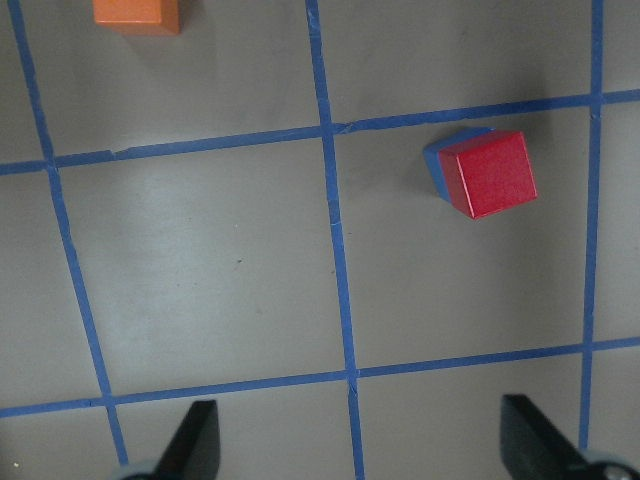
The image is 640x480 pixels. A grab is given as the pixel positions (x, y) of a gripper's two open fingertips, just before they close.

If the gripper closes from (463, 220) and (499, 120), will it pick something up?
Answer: Yes

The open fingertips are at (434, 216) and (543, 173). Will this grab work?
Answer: Yes

